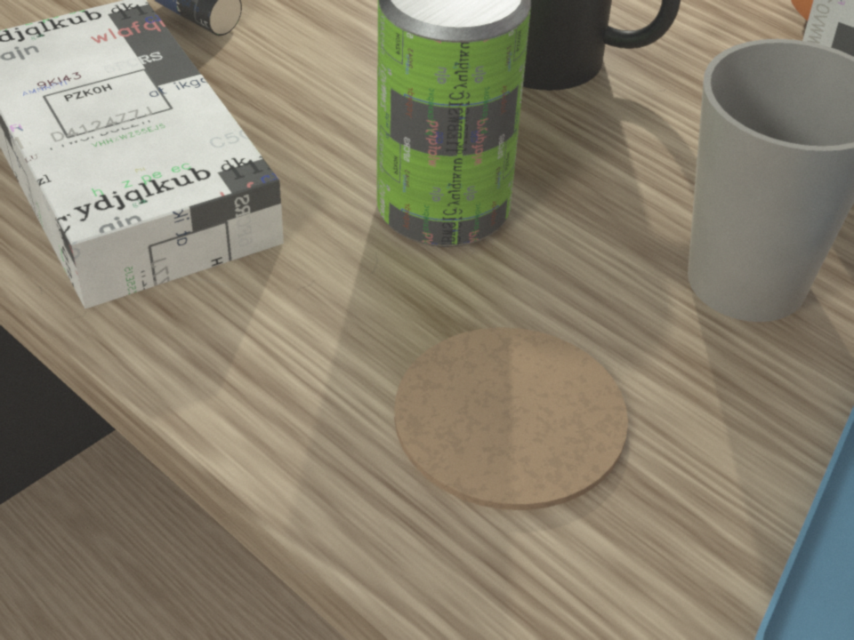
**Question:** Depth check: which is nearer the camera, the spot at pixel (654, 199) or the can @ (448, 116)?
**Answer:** The can @ (448, 116) is closest.

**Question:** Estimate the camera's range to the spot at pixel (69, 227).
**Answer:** Roughly 0.570 metres from the viewpoint.

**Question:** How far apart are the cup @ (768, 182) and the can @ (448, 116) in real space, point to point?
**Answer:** The distance is about 0.138 metres.

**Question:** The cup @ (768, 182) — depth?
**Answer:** The camera is 0.534 metres from the cup @ (768, 182).

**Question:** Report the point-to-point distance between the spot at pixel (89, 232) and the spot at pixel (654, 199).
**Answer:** Around 0.277 metres.

